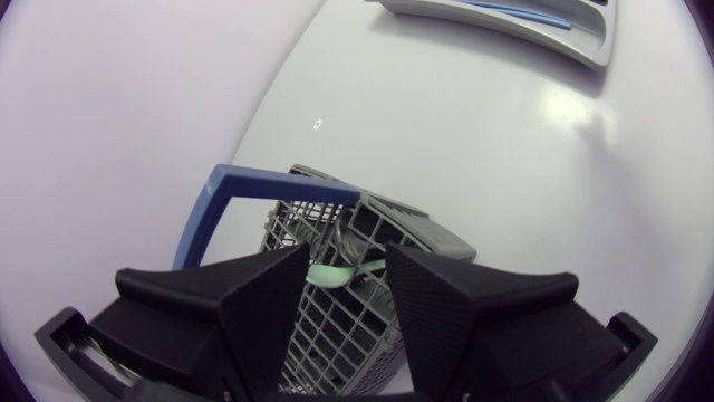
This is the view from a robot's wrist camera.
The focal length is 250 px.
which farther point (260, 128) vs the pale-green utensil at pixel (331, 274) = Point (260, 128)
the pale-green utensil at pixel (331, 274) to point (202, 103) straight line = 22 inches
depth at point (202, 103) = 20 inches
